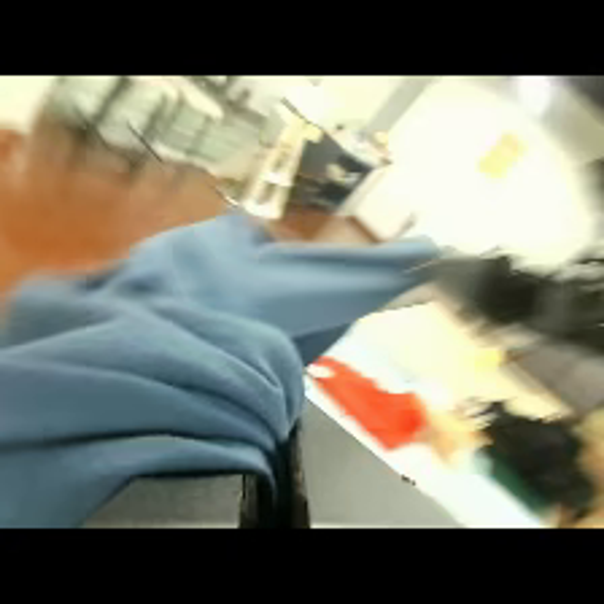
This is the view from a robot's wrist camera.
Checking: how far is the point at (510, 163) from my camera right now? 3.88 m
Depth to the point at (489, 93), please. 3.90 m
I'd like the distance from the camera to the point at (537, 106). 3.84 m
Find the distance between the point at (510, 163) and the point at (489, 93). 0.45 m
